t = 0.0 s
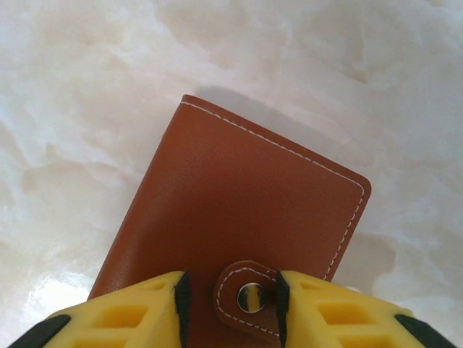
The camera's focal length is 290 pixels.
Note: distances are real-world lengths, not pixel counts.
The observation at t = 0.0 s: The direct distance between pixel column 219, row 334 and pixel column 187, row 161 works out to 5.7 centimeters.
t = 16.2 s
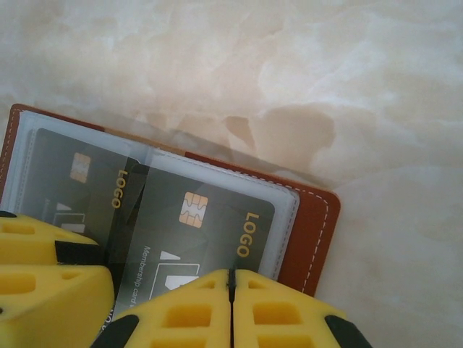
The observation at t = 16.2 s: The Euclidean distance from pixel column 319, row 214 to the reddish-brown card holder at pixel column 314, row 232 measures 0.6 centimeters.
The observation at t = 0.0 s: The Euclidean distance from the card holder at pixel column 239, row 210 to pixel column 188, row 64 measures 5.9 centimeters.
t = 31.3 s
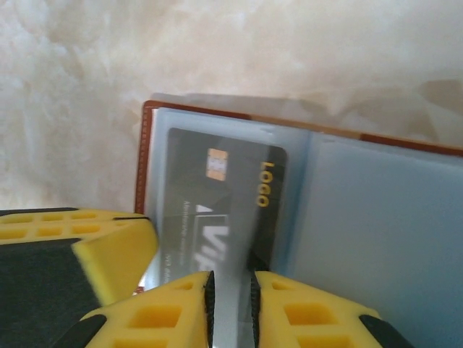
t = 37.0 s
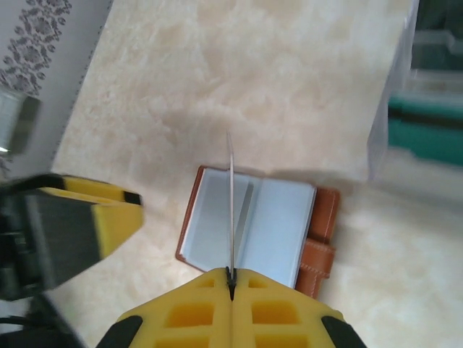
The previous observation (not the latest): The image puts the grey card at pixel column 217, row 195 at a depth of 10.7 centimeters.
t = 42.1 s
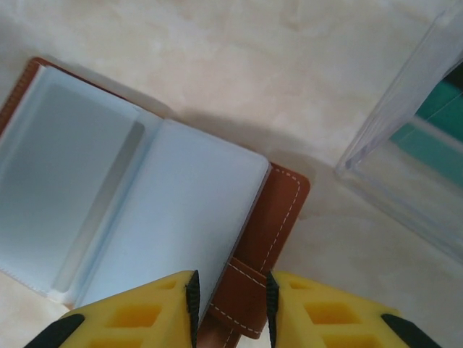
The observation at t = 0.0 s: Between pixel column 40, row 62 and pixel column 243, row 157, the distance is 8.3 centimeters.
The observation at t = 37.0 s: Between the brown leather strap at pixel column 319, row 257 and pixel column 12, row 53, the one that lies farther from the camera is pixel column 12, row 53.
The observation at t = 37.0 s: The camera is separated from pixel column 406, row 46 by 17.6 centimeters.
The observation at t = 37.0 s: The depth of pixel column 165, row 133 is 36.6 centimeters.
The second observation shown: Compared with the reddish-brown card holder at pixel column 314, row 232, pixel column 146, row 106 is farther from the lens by 2.9 centimeters.
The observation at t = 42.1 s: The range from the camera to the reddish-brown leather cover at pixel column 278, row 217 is 11.3 centimeters.
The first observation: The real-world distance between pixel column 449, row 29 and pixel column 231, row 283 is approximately 13.8 centimeters.
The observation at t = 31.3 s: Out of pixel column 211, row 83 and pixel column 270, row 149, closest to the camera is pixel column 270, row 149.
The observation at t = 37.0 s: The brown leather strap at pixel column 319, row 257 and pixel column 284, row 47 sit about 20.8 centimeters from each other.
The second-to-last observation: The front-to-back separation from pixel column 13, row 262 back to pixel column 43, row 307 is 26.1 centimeters.
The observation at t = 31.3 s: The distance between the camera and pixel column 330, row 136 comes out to 8.2 centimeters.
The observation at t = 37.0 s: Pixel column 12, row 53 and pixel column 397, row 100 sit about 65.1 centimeters from each other.
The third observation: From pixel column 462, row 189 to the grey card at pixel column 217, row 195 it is 7.2 centimeters.
